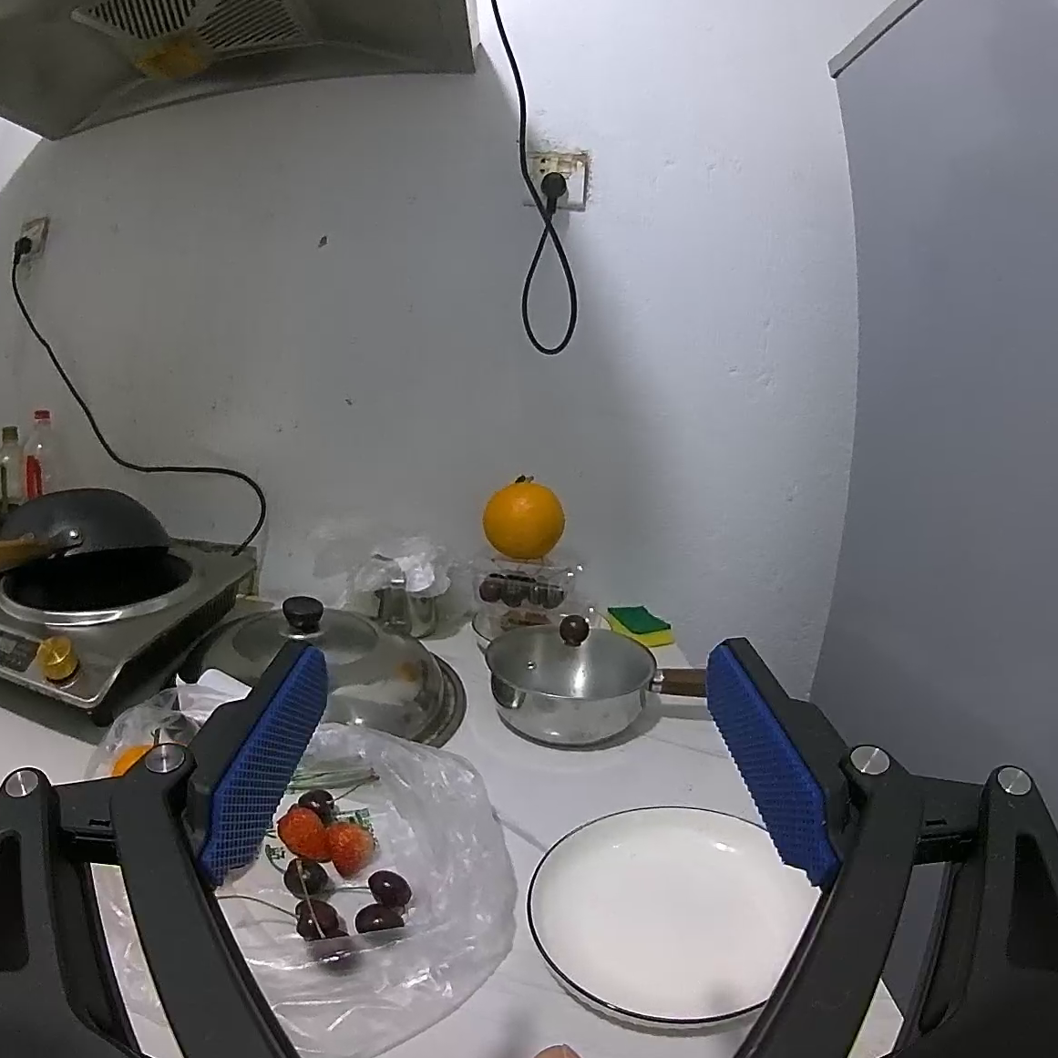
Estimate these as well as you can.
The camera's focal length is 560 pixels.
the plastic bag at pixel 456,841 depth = 11.4 in
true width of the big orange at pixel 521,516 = 3.6 in
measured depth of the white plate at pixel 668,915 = 10.4 in
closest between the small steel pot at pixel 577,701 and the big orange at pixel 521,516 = The small steel pot
